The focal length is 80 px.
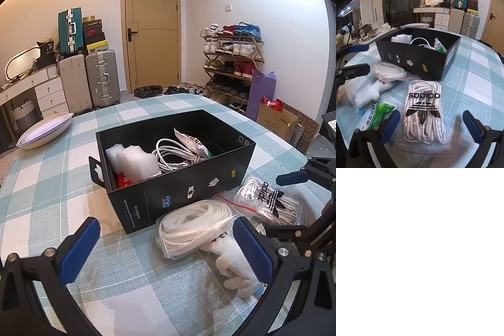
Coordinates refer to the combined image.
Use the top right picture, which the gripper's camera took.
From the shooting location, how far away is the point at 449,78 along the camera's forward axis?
0.16 m

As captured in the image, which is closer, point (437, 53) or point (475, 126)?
point (475, 126)

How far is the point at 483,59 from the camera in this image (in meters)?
0.22

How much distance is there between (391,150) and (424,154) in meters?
0.05

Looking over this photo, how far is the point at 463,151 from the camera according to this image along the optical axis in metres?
0.07

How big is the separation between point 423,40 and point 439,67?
0.15 metres

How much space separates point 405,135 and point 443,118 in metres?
0.07

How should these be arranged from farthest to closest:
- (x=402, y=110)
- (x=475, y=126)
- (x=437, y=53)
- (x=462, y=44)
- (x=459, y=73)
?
(x=462, y=44) → (x=459, y=73) → (x=402, y=110) → (x=437, y=53) → (x=475, y=126)

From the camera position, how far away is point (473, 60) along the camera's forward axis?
0.685 ft

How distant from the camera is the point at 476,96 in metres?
0.13

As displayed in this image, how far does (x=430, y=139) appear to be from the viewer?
0.08 meters

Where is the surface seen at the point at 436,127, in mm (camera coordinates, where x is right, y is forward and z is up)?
(19, 88, -55)

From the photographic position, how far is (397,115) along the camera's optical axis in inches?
3.90

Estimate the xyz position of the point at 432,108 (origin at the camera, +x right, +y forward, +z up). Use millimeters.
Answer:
(16, 100, -33)

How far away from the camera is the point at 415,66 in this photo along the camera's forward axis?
142 mm

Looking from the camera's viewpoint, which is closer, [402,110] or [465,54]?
[402,110]

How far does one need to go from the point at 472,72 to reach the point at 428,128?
17.6 centimetres
